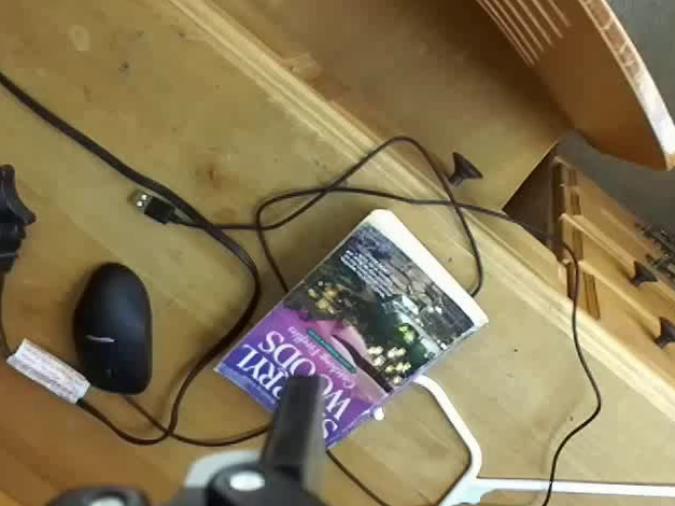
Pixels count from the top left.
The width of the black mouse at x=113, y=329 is 0.055 m.
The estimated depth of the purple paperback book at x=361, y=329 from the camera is 0.510 m.
